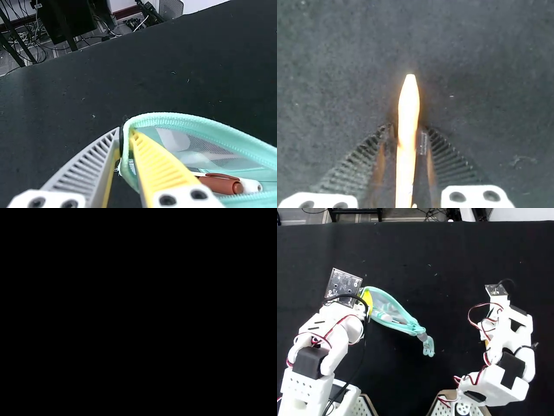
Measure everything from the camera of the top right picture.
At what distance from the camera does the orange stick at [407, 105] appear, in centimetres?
~10.9 cm
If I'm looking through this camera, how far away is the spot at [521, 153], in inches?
~5.0 in
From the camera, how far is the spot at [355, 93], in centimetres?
~10.9 cm
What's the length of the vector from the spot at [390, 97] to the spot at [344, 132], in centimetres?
~3.5 cm
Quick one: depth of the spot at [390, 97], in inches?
~4.4 in
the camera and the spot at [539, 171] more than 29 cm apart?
no
